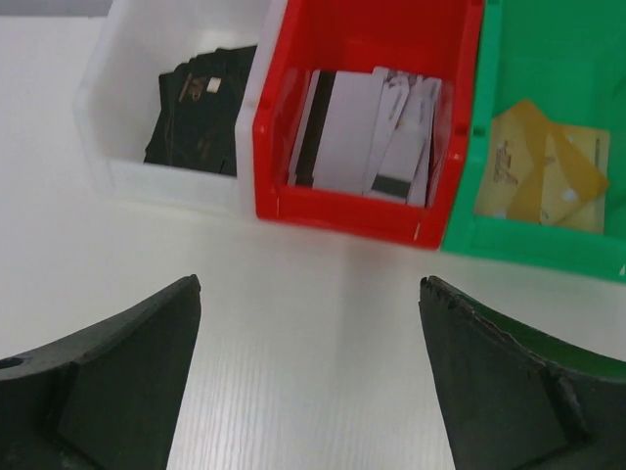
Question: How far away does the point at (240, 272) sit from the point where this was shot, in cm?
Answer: The depth is 30.4 centimeters.

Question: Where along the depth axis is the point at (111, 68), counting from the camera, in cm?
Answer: Close to 28.2 centimeters.

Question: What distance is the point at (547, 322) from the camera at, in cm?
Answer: Depth: 27.3 centimeters.

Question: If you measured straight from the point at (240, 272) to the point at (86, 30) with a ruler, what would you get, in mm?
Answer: Estimated: 278 millimeters.

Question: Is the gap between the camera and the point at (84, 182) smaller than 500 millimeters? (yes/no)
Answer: yes

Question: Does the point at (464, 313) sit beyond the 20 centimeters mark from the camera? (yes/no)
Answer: no

